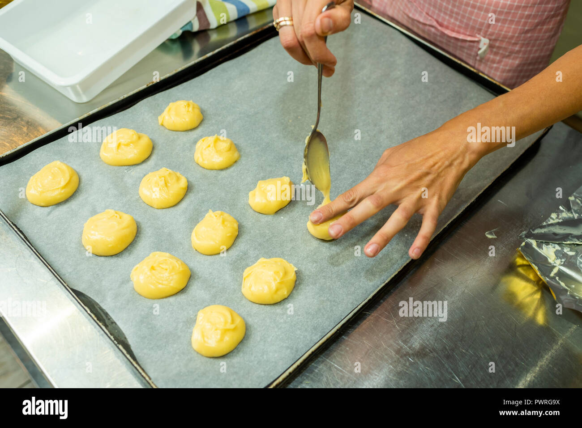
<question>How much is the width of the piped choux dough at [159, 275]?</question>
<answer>Probably around 58 mm.</answer>
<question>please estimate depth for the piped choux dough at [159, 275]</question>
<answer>Roughly 567 mm from the viewpoint.</answer>
